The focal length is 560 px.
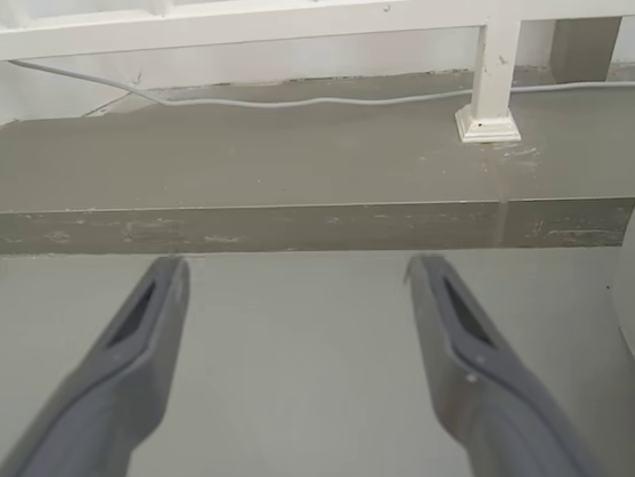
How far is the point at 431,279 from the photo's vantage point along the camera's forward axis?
9.9 centimetres

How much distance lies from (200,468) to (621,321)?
15.01 inches

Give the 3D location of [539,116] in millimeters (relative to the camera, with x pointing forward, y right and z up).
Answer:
(775, 298, 164)

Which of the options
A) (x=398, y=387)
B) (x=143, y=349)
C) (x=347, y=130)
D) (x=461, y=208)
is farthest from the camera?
(x=347, y=130)

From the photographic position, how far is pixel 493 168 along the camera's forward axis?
69.3 cm

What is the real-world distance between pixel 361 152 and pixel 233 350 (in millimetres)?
313

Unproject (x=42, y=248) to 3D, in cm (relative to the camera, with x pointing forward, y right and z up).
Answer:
(73.9, -37.5, -1.4)

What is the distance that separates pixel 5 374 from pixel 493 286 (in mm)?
553

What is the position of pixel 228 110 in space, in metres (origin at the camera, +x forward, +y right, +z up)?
(0.865, -0.140, 0.200)

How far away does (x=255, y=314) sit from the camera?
64.1 centimetres

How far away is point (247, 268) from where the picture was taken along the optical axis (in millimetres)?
698

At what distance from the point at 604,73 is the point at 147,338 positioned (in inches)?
37.27

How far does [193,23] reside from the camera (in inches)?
25.89

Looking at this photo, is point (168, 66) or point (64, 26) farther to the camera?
point (168, 66)

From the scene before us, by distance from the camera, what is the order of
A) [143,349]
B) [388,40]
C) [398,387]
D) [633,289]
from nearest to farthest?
[143,349] < [633,289] < [398,387] < [388,40]

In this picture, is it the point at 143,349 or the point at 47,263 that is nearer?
the point at 143,349

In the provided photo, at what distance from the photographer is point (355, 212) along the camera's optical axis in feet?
2.20

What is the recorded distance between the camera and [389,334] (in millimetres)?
605

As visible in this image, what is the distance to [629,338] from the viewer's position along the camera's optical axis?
1.477ft

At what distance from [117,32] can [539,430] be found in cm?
71.6

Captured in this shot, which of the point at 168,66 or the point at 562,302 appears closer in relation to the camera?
the point at 562,302

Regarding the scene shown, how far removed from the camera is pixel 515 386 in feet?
0.26

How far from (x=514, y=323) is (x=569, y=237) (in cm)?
14.1
